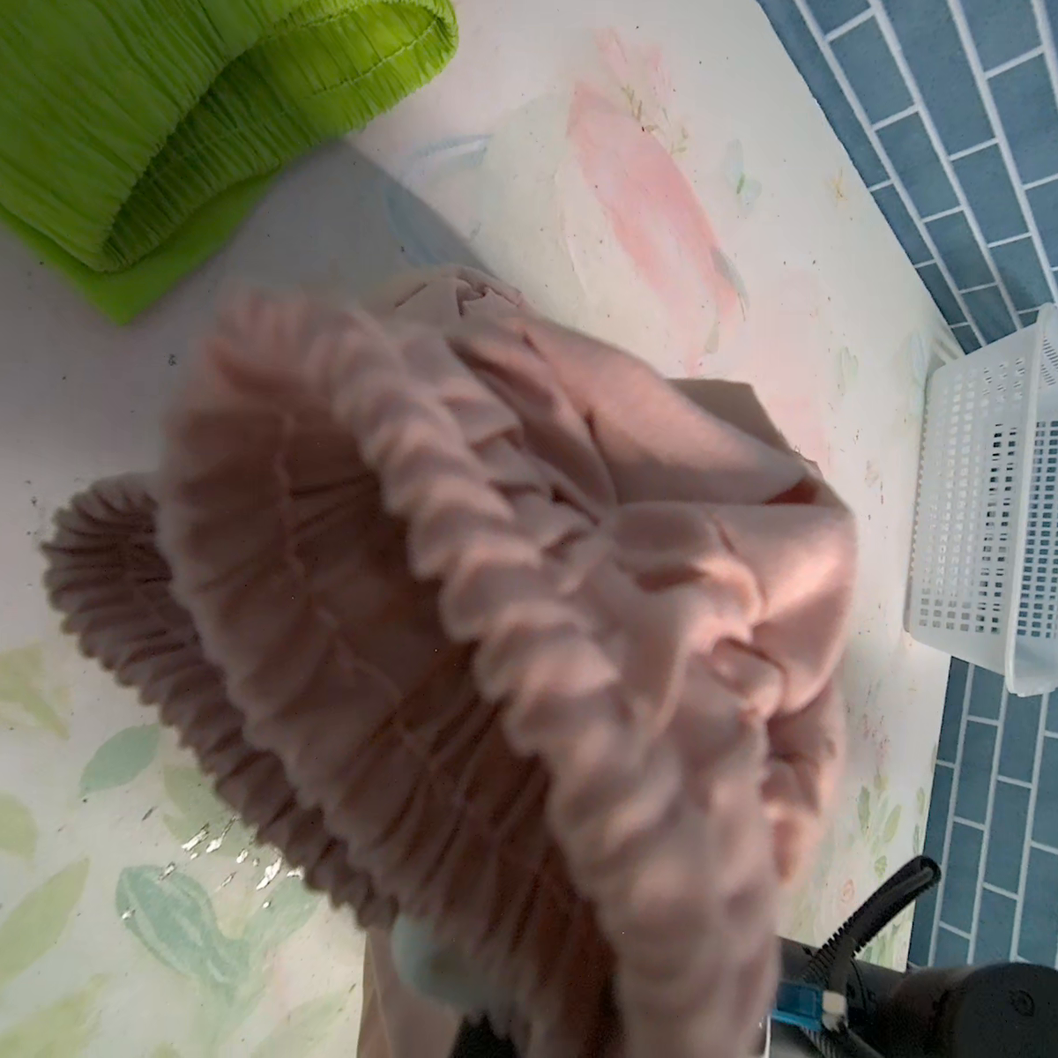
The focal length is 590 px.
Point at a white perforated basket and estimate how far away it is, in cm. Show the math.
Position in the image: (1008, 420)
Endpoints: (984, 668), (1016, 333)
Apparent size = sqrt((1016 - 984)^2 + (668 - 333)^2) = 337 px
Real size ≈ 30.7 cm
Distance = focal length * real size / apparent size = 590 * 30.7 / 337 = 53.7 cm
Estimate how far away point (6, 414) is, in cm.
18.2
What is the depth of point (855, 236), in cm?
53.0
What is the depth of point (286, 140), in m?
0.214
